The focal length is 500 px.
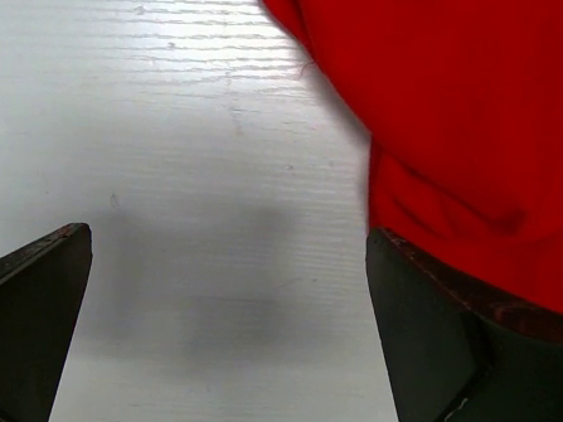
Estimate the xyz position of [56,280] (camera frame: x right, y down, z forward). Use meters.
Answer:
(-0.057, 0.018, 0.122)

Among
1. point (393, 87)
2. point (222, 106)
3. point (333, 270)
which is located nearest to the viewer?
point (393, 87)

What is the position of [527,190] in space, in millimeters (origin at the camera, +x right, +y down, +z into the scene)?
(96, -8, 200)

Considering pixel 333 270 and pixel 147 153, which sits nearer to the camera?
pixel 147 153

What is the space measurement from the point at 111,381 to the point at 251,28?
0.579ft

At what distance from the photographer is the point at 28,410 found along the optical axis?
0.109 metres

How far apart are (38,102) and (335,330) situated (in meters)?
0.171

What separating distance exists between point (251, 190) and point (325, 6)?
0.276 ft

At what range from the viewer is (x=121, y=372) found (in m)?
0.236

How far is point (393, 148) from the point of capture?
7.92 inches

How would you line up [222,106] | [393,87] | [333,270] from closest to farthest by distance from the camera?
1. [393,87]
2. [222,106]
3. [333,270]

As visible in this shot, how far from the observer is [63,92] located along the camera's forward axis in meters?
0.203

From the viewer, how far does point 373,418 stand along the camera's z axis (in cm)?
25.6

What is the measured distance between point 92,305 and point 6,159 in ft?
0.252

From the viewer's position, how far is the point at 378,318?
14.2cm

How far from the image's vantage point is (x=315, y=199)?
8.93 inches

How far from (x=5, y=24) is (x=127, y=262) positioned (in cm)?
11.5

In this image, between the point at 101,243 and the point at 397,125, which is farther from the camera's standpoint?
the point at 101,243

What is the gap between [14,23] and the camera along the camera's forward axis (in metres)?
0.194

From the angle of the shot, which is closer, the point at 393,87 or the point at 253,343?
the point at 393,87

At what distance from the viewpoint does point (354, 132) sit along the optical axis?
22.2cm

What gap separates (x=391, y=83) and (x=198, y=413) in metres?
0.179

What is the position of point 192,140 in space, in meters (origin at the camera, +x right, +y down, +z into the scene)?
(-0.039, -0.031, 0.214)
